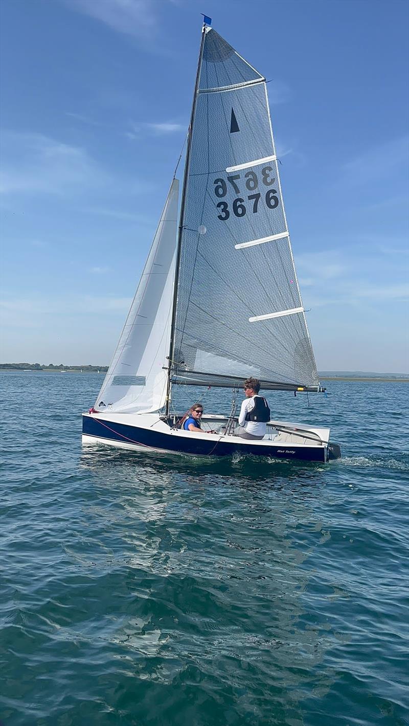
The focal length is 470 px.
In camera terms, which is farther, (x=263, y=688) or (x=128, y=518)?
(x=128, y=518)

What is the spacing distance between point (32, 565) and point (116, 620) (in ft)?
7.05

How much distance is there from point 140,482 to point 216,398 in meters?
32.1

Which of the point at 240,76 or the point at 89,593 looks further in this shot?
the point at 240,76

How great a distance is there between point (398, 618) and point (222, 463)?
27.5 ft

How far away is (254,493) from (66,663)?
7.12 metres

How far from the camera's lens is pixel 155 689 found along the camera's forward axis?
4.77 meters

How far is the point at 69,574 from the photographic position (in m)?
7.18

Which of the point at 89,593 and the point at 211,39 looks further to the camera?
the point at 211,39

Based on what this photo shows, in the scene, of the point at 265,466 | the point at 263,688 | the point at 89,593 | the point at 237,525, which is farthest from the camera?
the point at 265,466

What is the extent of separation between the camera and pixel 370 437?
21125mm

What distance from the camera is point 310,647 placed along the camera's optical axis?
217 inches

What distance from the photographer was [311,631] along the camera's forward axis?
587 centimetres

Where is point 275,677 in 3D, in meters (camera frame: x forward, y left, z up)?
(4.98, -0.75, -3.32)

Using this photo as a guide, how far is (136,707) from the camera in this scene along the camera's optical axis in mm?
4539

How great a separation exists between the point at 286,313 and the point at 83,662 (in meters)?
12.0

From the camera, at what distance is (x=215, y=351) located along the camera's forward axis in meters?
15.8

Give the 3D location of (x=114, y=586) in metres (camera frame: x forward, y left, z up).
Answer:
(6.86, 1.30, -3.24)

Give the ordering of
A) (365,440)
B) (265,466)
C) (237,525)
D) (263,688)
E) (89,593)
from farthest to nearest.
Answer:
(365,440), (265,466), (237,525), (89,593), (263,688)

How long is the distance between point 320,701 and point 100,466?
401 inches

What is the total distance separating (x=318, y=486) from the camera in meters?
12.8

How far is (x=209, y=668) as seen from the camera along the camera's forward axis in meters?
5.07

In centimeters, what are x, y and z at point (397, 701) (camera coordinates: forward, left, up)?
(475, -194, -340)
